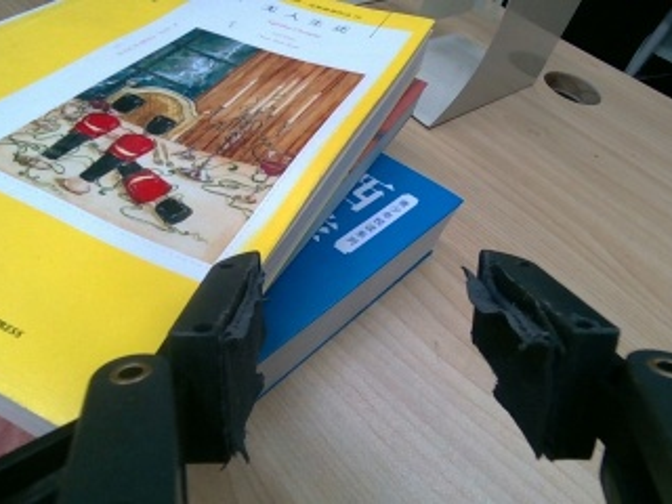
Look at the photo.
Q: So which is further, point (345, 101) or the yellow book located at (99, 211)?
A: Point (345, 101)
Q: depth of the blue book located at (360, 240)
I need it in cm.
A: 17.9 cm
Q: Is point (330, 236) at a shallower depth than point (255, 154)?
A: No
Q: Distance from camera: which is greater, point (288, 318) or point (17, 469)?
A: Point (288, 318)
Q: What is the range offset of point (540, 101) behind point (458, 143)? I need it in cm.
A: 5.9 cm
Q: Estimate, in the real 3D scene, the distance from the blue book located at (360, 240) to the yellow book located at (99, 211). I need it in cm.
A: 9.8 cm
